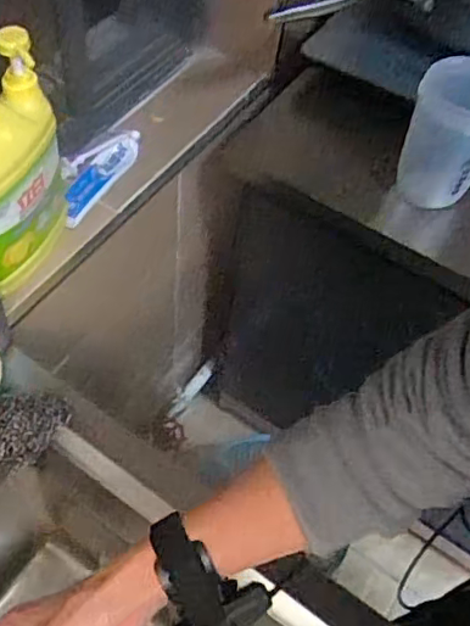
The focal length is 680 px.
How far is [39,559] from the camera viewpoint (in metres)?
0.745

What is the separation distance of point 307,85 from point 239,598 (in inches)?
25.46

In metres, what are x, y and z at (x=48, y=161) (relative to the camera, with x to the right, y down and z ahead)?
(-0.187, -0.152, 0.663)

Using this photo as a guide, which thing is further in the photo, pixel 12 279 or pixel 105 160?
pixel 105 160

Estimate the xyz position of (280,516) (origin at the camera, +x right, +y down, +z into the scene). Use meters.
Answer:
(0.028, 0.131, 0.451)

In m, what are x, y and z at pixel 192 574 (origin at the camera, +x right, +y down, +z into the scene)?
(-0.029, 0.175, 0.464)

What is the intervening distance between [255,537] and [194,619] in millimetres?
68

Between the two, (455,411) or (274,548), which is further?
(274,548)

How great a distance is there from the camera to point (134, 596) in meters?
0.450

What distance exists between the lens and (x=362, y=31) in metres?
0.849

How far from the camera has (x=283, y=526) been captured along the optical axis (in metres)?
0.451

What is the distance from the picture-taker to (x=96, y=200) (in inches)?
31.93

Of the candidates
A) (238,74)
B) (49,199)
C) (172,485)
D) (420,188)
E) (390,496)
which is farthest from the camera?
(238,74)

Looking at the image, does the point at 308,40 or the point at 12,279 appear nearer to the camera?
the point at 12,279

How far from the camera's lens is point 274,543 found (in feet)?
1.481

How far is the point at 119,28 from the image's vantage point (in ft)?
3.290

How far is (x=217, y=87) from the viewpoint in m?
0.969

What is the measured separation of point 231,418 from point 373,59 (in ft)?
2.776

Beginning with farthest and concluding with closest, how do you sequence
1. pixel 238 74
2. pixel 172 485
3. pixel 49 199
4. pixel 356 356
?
pixel 356 356 → pixel 238 74 → pixel 49 199 → pixel 172 485

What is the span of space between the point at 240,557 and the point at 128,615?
3.22 inches

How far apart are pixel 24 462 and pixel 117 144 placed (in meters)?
0.439

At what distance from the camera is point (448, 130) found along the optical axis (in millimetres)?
718

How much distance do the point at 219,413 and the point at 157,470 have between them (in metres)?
0.876
